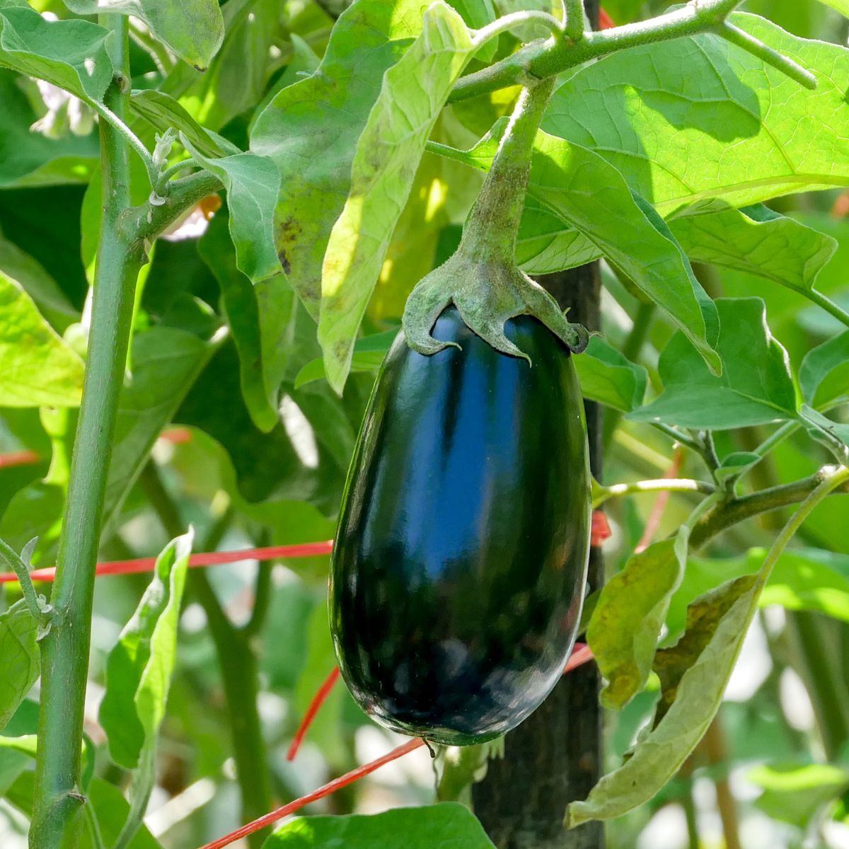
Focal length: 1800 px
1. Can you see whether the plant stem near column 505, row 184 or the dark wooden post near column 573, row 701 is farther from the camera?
The dark wooden post is further.
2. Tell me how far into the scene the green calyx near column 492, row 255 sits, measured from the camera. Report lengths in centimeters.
Estimated at 63.4cm.
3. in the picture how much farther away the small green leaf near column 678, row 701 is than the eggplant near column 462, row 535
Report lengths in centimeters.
It's 13.7cm farther away.
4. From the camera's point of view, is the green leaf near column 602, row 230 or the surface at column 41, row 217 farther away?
My answer is the surface at column 41, row 217.
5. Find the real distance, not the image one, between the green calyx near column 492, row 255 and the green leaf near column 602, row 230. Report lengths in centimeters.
roughly 4.2cm
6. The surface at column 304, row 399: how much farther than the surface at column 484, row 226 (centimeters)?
My estimate is 36.7cm.
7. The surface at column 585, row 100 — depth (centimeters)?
68.4cm, roughly.
